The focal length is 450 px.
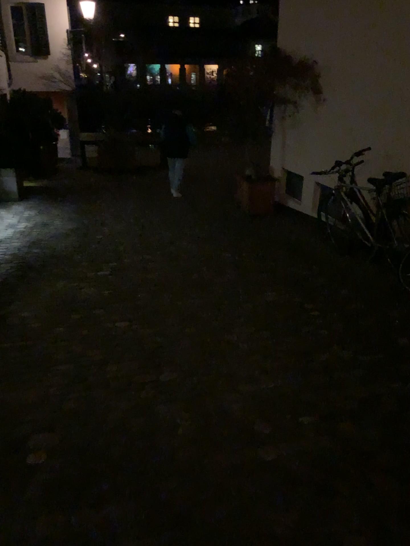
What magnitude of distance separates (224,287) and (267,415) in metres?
1.86

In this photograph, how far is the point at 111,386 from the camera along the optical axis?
2455mm

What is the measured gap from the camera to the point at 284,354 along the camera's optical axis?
2.85 metres

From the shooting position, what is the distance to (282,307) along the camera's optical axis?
3.60m

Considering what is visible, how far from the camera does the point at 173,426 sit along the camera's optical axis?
2135mm

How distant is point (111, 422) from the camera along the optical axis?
215cm

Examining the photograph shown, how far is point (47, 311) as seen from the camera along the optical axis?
135 inches

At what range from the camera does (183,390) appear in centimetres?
243

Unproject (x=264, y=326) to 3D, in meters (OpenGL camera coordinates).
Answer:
(0.43, -0.42, -3.24)

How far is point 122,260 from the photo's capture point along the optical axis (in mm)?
4727

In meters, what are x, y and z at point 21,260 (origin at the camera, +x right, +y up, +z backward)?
(-1.87, 0.07, -4.65)

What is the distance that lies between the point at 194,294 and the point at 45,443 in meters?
2.00

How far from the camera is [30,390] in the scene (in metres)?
2.40

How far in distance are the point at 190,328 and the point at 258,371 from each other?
692mm

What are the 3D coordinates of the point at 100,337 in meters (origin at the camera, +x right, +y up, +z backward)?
(-0.69, -0.47, -3.02)
